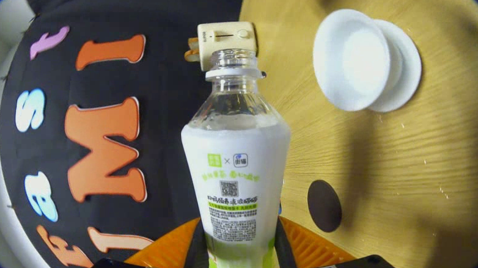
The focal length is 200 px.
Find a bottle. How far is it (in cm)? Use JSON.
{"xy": [238, 132], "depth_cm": 8.2}
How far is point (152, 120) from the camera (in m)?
0.589
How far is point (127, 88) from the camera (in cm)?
56.1
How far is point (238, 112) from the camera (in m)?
0.089
